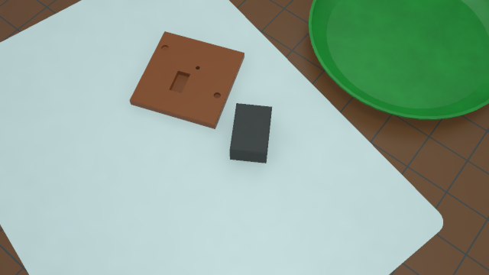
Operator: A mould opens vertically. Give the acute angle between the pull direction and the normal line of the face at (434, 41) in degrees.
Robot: 0
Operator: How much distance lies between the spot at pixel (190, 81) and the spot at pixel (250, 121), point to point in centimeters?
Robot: 10
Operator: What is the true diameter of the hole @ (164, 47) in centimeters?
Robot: 1
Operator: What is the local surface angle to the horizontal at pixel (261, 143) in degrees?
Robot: 0
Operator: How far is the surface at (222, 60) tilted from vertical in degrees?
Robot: 90
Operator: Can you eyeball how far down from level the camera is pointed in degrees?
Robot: 62
